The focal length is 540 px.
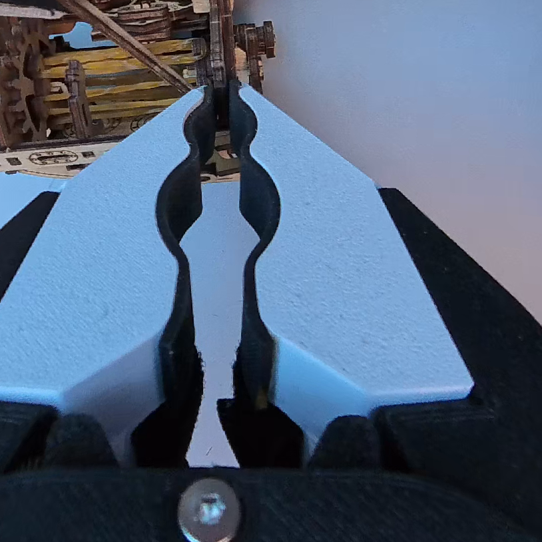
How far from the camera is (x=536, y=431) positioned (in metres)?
0.07

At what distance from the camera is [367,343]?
75 mm

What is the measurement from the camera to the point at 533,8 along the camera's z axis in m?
0.18

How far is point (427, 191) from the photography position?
204 millimetres

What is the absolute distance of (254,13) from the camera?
0.619ft

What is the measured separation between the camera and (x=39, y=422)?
0.07 metres
